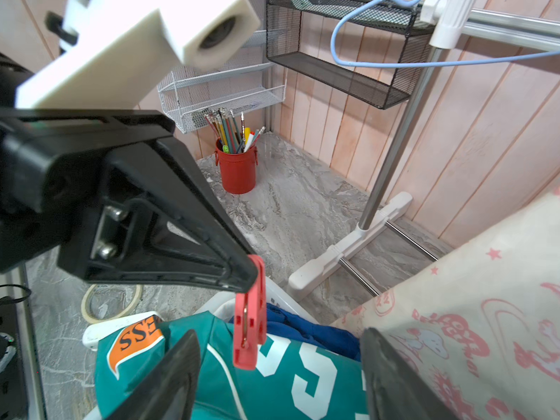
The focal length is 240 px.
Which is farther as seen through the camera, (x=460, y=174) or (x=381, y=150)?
(x=381, y=150)

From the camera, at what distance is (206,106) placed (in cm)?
61.2

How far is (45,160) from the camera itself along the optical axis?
7.0 cm

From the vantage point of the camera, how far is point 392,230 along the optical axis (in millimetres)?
556

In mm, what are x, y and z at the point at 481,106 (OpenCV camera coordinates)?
(379, -181, 437)

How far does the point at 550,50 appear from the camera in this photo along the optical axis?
337 mm

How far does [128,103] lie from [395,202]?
0.581 m

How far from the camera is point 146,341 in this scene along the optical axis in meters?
0.223

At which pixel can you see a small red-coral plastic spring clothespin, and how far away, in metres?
[249,321], 0.122 metres

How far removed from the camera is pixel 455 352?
0.589 feet

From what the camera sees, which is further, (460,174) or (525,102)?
(460,174)

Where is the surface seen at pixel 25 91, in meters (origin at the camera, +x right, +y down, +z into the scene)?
(-0.094, -0.041, 0.089)

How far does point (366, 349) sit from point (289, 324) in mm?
242

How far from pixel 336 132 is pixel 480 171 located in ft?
1.173

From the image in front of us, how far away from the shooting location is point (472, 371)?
0.171m

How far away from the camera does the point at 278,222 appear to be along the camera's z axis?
57.5cm

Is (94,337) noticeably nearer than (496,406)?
No

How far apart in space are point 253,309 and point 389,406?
0.067m
